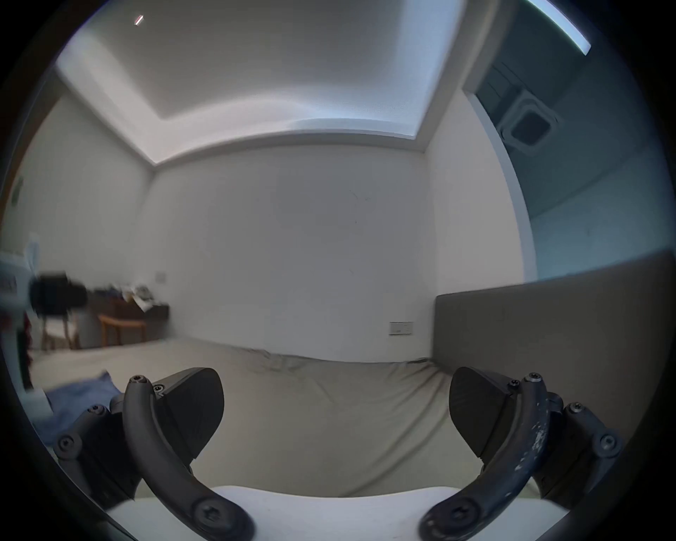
Operator: For this image, is the surface at 332,265 less than 110cm away from the camera?
Robot: No.
Operator: distance camera the surface at 343,95
Tell me briefly.
Robot: Somewhere near 142.7cm.
Operator: farther from camera: the surface at 337,98 or the surface at 255,366? Answer in a sentence.
Robot: The surface at 337,98 is the more distant one.
Operator: From where this photo was taken, how far away is the surface at 281,410? Tell me briefly.
Robot: About 60.4cm from the camera.
Operator: depth from camera for the surface at 392,416
Tell me briefly.
Robot: About 59.8cm.
Operator: Estimate the camera's range to the surface at 369,421. Tell me briefly.
Robot: Roughly 57.4cm.
